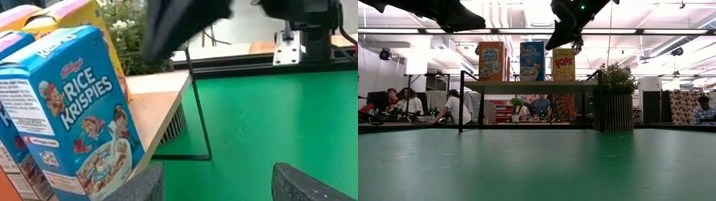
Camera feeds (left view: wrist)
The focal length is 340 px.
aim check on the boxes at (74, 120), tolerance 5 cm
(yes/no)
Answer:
No
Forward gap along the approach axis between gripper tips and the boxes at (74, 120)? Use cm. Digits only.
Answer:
12.0
